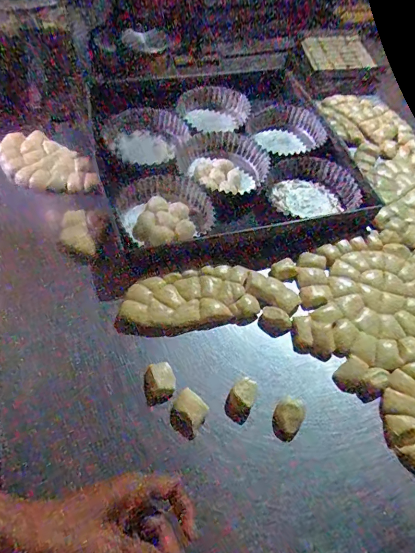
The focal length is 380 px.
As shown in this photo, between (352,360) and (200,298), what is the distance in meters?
0.237

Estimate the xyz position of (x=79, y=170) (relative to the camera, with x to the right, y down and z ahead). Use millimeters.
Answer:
(-239, -199, 714)

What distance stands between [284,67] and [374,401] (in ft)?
2.369

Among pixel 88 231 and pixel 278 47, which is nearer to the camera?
pixel 88 231

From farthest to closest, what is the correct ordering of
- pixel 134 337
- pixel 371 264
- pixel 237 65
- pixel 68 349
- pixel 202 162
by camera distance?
1. pixel 237 65
2. pixel 202 162
3. pixel 371 264
4. pixel 134 337
5. pixel 68 349

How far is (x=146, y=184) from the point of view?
69.1 cm

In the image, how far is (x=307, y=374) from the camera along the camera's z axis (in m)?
0.542

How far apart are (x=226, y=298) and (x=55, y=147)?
1.526ft

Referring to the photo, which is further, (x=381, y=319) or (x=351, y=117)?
(x=351, y=117)

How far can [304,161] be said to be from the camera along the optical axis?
75.1 centimetres

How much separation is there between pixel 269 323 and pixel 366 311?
0.505ft

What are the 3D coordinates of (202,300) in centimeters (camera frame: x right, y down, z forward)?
(-0.8, 3.6, 58.1)

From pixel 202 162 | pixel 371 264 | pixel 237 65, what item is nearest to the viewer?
pixel 371 264

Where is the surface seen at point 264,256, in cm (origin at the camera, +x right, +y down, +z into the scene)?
(9.3, -3.2, 63.1)

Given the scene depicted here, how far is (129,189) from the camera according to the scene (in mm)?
689

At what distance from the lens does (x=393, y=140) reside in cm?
82.7

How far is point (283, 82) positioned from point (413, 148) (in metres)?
0.318

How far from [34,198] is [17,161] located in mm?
115

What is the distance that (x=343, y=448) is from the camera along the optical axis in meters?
0.496

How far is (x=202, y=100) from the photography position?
83.9 cm

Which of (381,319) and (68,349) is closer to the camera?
(68,349)

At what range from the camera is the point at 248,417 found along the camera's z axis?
19.82 inches

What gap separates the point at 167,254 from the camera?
0.613 metres
